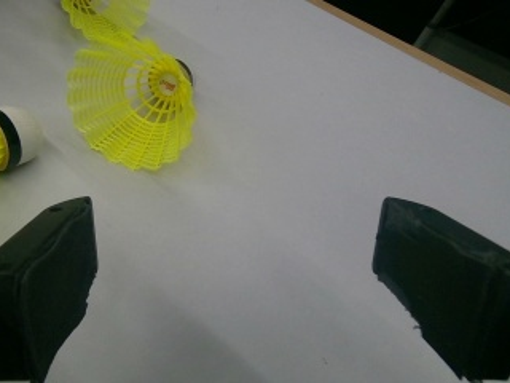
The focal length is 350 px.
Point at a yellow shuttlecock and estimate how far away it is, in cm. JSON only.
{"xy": [131, 83], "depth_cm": 19.7}
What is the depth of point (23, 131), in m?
0.149
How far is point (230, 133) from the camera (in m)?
0.212
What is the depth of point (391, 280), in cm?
8.9
